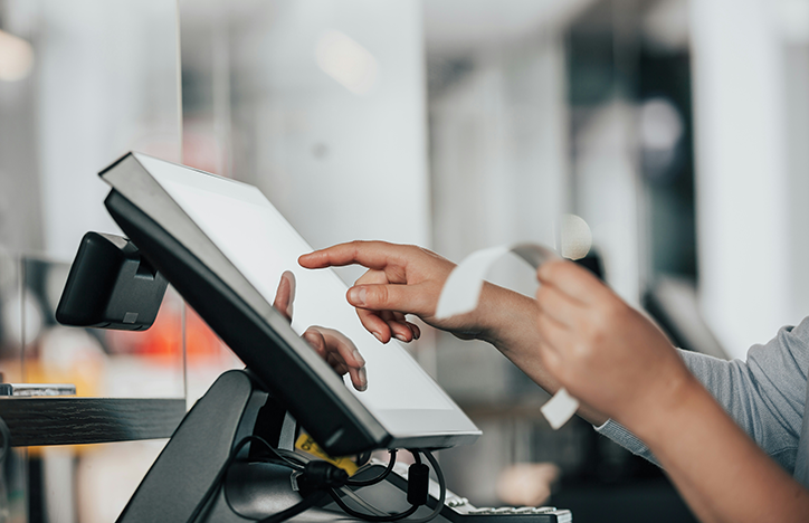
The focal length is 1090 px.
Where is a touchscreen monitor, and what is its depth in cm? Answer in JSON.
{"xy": [241, 294], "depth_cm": 77.9}
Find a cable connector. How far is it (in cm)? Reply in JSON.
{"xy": [321, 477], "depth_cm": 81.3}
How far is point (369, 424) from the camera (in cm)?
76.9
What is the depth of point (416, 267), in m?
1.070
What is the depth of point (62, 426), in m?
0.956
